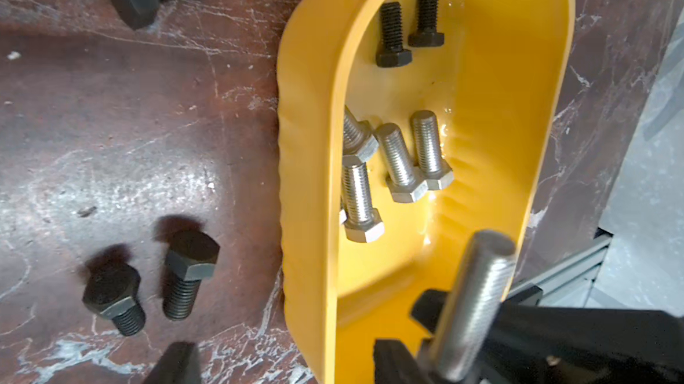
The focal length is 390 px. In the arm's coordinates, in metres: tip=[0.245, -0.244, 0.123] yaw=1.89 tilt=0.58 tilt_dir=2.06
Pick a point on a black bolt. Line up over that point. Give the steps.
Black bolt: pixel (395, 57)
Going straight down, the gripper lands at: (155, 177)
Gap right in the picture ≈ 0.128 m
Gap up in the picture ≈ 0.043 m
Picture right, in the arm's axes = (cos(yaw), sin(yaw)) = (cos(1.89), sin(1.89)) = (-0.314, 0.949)
Picture up, in the arm's axes = (-sin(yaw), cos(yaw)) = (-0.949, -0.314)
Move = gap right * picture right + gap up * picture up = 0.128 * (-0.314, 0.949) + 0.043 * (-0.949, -0.314) = (-0.081, 0.108) m
Goal = tip + move = (0.245, -0.244) + (-0.081, 0.108) = (0.164, -0.136) m
Length of the move = sqrt((-0.081)^2 + 0.108^2) = 0.135 m
Lined up to begin with (within 0.02 m)? 0.135 >= 0.02, so no
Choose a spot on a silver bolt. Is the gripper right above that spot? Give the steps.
Silver bolt: pixel (406, 182)
Going straight down, the gripper lands at: (155, 177)
Gap right in the picture ≈ 0.148 m
Gap up in the picture ≈ -0.033 m
Picture right, in the arm's axes = (cos(yaw), sin(yaw)) = (cos(1.89), sin(1.89)) = (-0.314, 0.949)
Picture up, in the arm's axes = (-sin(yaw), cos(yaw)) = (-0.949, -0.314)
Move = gap right * picture right + gap up * picture up = 0.148 * (-0.314, 0.949) + (-0.033) * (-0.949, -0.314) = (-0.015, 0.151) m
Goal = tip + move = (0.245, -0.244) + (-0.015, 0.151) = (0.230, -0.093) m
Length of the move = sqrt((-0.015)^2 + 0.151^2) = 0.152 m
Lined up (within 0.02 m)? 0.152 >= 0.02, so no
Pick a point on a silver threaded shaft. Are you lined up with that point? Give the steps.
Silver threaded shaft: pixel (390, 138)
Going straight down, the gripper lands at: (155, 177)
Gap right in the picture ≈ 0.135 m
Gap up in the picture ≈ -0.005 m, ignoring height (the point only appears above the landing spot because of the viewpoint)
Picture right, in the arm's axes = (cos(yaw), sin(yaw)) = (cos(1.89), sin(1.89)) = (-0.314, 0.949)
Picture up, in the arm's axes = (-sin(yaw), cos(yaw)) = (-0.949, -0.314)
Move = gap right * picture right + gap up * picture up = 0.135 * (-0.314, 0.949) + (-0.005) * (-0.949, -0.314) = (-0.038, 0.130) m
Goal = tip + move = (0.245, -0.244) + (-0.038, 0.130) = (0.207, -0.114) m
Length of the move = sqrt((-0.038)^2 + 0.130^2) = 0.135 m
Lined up (within 0.02 m)? 0.135 >= 0.02, so no
